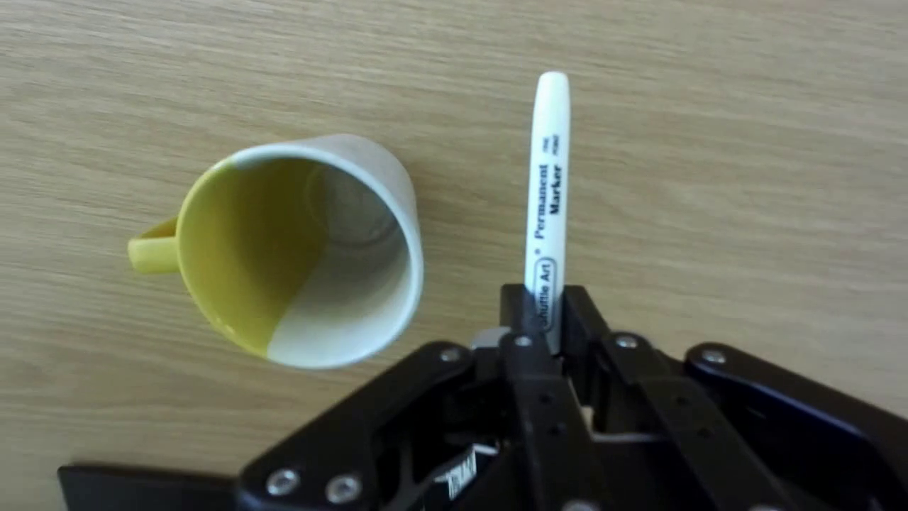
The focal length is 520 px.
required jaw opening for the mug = 104 mm
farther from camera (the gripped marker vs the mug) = the mug
